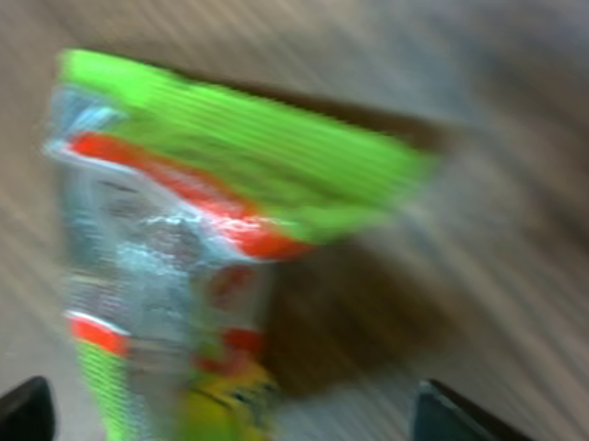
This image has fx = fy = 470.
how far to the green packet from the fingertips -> 2.5in.
